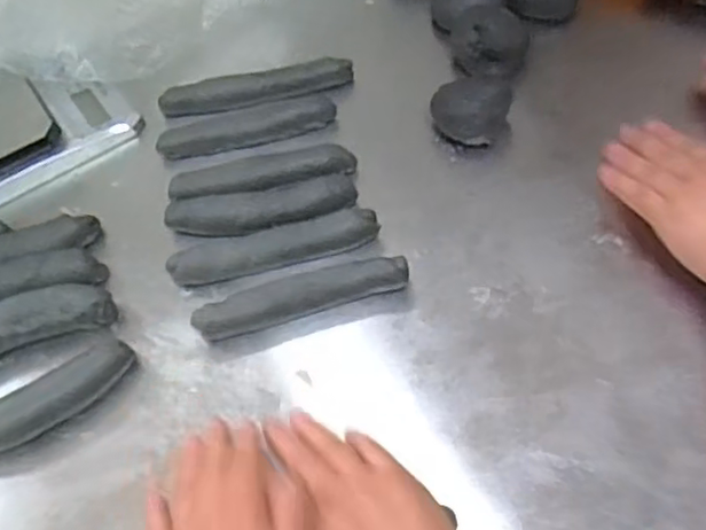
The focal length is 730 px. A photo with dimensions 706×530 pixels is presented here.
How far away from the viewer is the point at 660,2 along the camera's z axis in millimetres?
681

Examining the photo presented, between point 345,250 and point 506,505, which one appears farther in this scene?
point 345,250

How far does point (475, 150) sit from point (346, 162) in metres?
0.107

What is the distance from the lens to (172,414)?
483 millimetres

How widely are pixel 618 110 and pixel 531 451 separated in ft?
1.036

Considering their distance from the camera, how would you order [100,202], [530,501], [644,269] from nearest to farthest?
[530,501]
[644,269]
[100,202]

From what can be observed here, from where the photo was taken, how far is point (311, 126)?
2.030ft

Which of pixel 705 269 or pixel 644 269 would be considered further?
pixel 644 269

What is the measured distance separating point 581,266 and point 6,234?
426 mm

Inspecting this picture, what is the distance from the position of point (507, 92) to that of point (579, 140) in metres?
0.075

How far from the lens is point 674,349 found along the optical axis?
469mm

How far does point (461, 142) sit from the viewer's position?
0.586 metres

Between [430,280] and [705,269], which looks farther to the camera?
[430,280]

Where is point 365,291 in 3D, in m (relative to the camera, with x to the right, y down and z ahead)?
(0.009, 0.019, 0.519)

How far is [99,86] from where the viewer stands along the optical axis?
64.6 cm

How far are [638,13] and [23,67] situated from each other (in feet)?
1.830

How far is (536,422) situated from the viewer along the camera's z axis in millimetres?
459

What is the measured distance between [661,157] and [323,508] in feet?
1.123

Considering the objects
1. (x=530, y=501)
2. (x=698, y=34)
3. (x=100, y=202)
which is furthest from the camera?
(x=698, y=34)

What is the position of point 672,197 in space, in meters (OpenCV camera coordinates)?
(0.218, -0.046, 0.490)

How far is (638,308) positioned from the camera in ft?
1.613

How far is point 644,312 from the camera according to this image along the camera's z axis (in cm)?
48.8

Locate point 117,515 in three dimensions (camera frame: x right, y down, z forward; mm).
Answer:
(-141, 150, 446)
